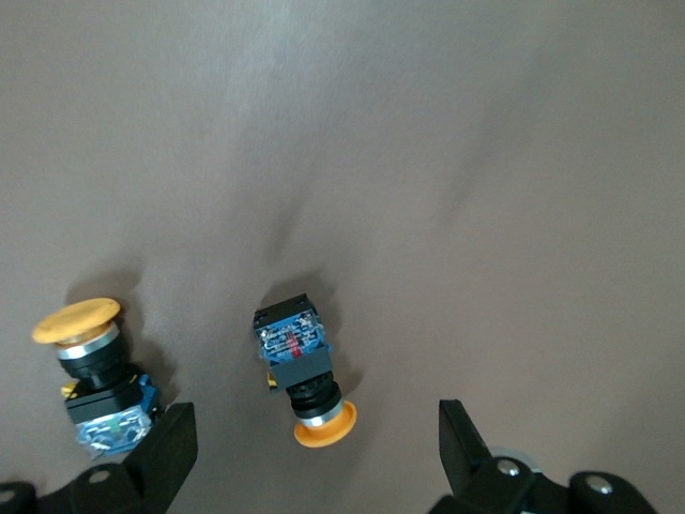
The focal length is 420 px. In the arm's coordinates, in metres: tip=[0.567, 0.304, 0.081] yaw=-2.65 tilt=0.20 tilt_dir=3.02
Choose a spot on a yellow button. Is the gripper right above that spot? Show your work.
Yellow button: pixel (302, 368)
Spot straight below the gripper: (305, 345)
Error right in the picture ~ -0.002 m
Error up in the picture ~ -0.014 m
Picture right, in the arm's axes = (cos(yaw), sin(yaw)) = (cos(-2.65), sin(-2.65)) = (-0.882, -0.472)
Picture up, in the arm's axes = (-sin(yaw), cos(yaw)) = (0.472, -0.882)
Move = error right * picture right + error up * picture up = -0.002 * (-0.882, -0.472) + (-0.014) * (0.472, -0.882) = (-0.005, 0.013) m
Target = tip + move = (0.567, 0.304) + (-0.005, 0.013) = (0.562, 0.317) m
Length of the move = sqrt((-0.005)**2 + 0.013**2) = 0.014 m
Lined up (within 0.02 m)? 0.014 < 0.02, so yes
